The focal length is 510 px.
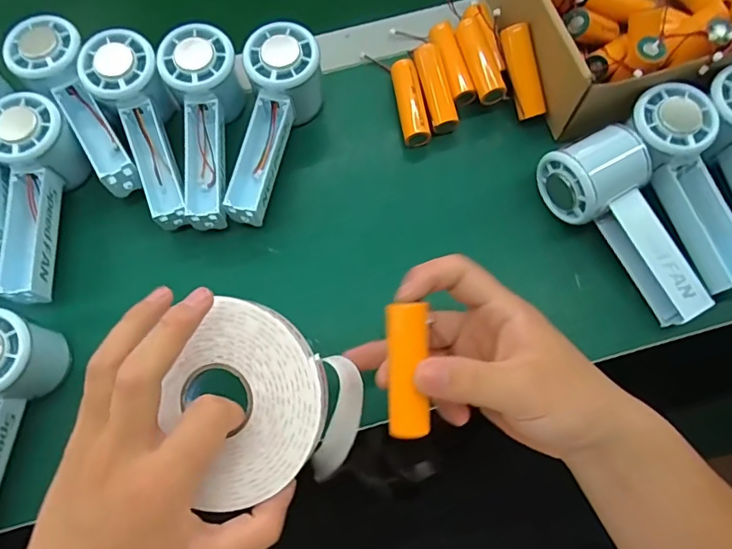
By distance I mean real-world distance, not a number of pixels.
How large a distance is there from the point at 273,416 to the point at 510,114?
1.012 ft

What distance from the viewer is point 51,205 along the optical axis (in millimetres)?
385

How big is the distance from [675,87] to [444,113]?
0.164 m

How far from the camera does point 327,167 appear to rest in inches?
16.95

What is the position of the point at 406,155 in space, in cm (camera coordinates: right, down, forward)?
(3.4, -10.1, 43.6)

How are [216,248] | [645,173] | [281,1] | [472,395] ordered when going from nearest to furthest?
[472,395] → [645,173] → [216,248] → [281,1]

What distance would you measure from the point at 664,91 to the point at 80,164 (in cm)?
44.1

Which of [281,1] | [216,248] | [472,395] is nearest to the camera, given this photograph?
[472,395]

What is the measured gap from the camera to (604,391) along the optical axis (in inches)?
11.40

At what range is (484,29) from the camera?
42.5 cm

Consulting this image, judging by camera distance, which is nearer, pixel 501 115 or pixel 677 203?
pixel 677 203

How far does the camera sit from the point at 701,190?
0.378m

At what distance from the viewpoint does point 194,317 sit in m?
0.252

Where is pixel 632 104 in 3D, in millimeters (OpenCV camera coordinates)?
(193, -123, 378)

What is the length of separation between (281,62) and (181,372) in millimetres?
238

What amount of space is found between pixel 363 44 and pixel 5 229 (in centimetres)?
32.7

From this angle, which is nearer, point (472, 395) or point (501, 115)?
point (472, 395)

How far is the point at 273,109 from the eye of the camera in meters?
0.404

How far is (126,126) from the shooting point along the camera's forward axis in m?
0.397

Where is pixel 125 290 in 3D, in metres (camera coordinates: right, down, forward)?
(-0.194, 0.013, 0.406)

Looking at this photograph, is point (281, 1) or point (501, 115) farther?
point (281, 1)

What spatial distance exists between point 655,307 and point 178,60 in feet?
1.304

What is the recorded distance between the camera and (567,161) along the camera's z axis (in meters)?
0.363
